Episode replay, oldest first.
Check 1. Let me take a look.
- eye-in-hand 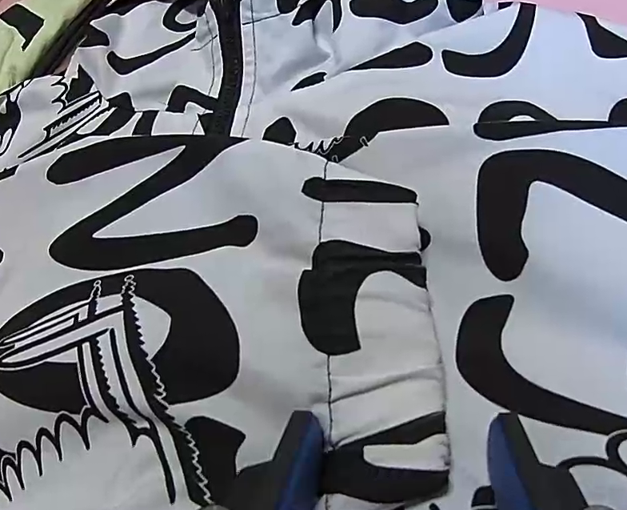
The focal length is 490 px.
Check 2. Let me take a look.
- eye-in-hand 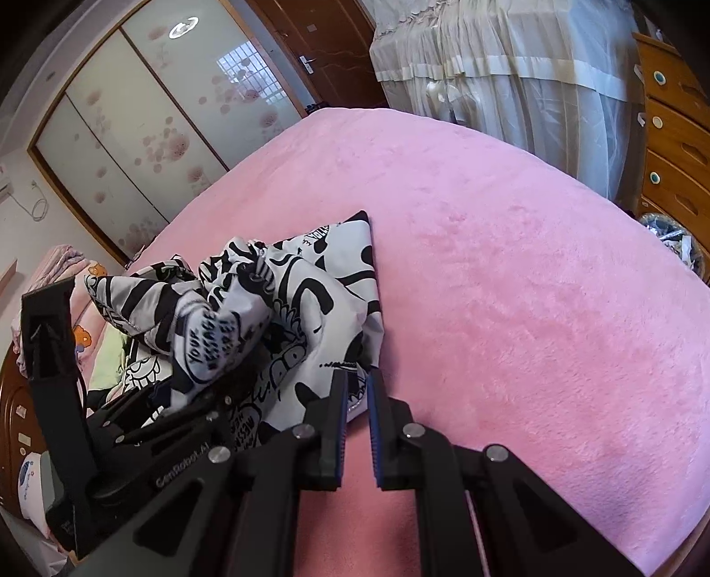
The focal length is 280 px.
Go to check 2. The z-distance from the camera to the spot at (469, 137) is 0.310 meters.
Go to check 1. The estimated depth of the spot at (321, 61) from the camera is 0.222 meters.
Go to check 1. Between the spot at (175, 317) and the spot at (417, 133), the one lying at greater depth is the spot at (417, 133).
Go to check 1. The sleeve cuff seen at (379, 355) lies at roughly 0.116 meters from the camera.
